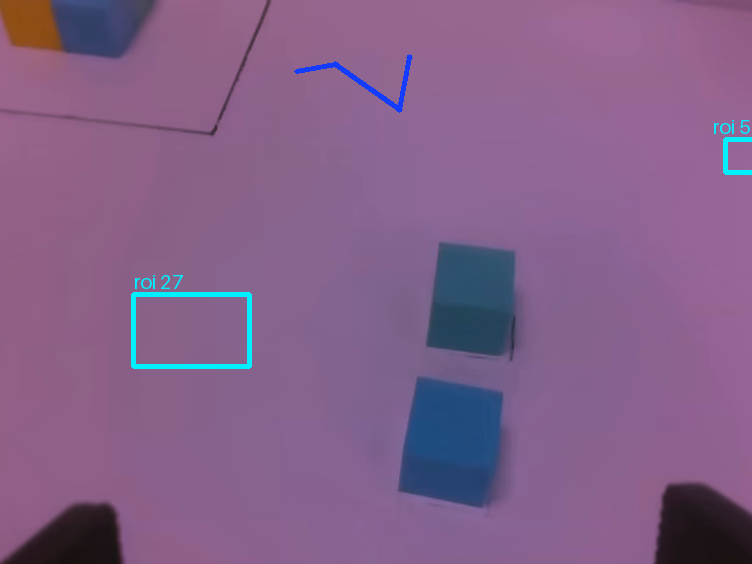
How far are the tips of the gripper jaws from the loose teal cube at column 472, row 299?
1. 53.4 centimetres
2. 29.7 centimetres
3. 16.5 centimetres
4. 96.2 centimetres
2
